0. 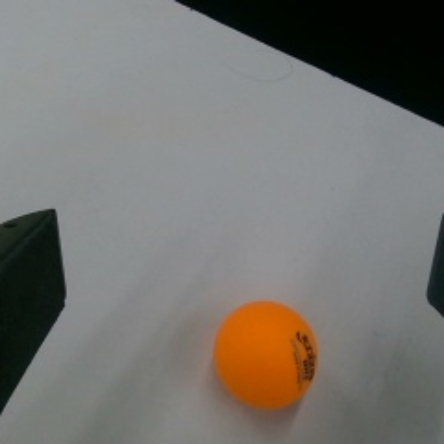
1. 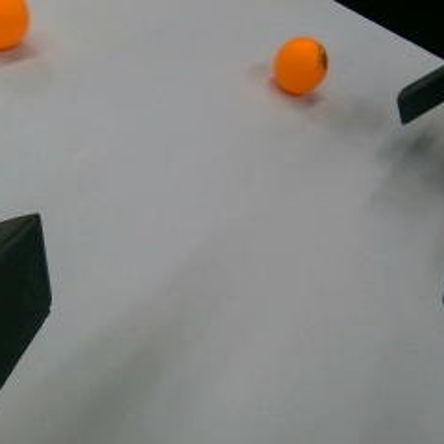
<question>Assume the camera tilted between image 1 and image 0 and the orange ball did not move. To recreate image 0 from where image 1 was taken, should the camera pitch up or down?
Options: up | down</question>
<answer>up</answer>
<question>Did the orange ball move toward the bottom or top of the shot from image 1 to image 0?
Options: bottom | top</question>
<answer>bottom</answer>
